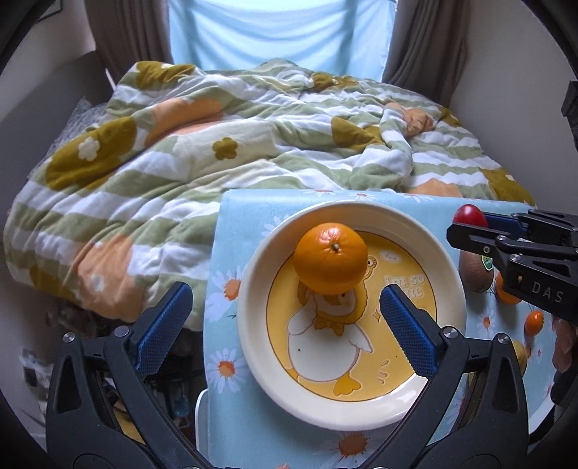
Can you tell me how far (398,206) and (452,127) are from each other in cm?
87.7

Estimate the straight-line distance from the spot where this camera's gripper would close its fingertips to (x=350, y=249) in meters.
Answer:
0.05

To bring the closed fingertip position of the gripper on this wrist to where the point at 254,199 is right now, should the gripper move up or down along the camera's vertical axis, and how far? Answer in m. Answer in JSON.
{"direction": "up", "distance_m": 0.059}

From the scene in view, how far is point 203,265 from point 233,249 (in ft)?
0.63

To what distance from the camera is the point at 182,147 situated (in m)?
0.51

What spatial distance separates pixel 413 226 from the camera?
0.638 feet

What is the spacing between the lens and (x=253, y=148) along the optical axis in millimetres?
551

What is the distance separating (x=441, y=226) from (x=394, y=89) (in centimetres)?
105.9

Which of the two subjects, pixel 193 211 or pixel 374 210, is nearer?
pixel 374 210

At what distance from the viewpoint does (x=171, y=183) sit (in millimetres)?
508

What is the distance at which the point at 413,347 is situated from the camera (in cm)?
7.0

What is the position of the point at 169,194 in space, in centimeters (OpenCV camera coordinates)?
(-28.9, -6.3, 49.1)

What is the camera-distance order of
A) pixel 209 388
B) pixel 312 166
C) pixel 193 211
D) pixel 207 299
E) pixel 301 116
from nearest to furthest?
pixel 209 388 → pixel 207 299 → pixel 193 211 → pixel 312 166 → pixel 301 116

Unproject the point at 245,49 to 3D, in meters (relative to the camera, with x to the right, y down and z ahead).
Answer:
(-0.244, -0.998, 1.004)

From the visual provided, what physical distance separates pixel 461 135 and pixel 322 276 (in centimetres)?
101.0

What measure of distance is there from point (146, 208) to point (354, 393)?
54.2 cm

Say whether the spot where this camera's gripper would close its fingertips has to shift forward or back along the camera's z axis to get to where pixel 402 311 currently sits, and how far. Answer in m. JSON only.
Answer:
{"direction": "back", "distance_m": 0.047}

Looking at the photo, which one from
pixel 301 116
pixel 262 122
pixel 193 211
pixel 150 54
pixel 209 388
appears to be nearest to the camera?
pixel 209 388

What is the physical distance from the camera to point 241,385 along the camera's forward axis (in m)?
0.14

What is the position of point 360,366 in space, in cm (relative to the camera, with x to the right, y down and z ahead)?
(6.0, 12.0, 14.7)

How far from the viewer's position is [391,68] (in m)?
1.01

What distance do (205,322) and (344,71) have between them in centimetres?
147.5

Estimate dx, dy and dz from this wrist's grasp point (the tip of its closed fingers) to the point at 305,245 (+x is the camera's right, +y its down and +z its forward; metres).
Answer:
(0.014, -0.016, 0.036)

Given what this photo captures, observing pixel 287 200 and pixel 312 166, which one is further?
pixel 312 166

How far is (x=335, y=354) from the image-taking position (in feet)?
0.50

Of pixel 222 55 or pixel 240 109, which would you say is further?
pixel 222 55

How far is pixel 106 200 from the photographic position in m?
0.42
